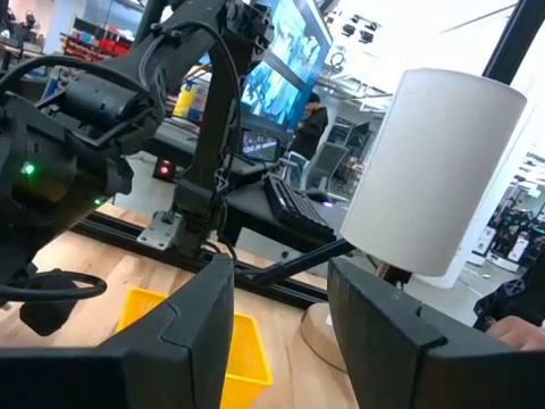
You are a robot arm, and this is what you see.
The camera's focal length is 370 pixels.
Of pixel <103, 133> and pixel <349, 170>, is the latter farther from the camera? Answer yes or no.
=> Yes.
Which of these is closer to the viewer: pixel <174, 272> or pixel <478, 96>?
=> pixel <478, 96>
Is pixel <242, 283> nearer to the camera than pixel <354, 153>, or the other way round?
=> pixel <242, 283>
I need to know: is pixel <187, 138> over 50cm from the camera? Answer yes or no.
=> Yes.
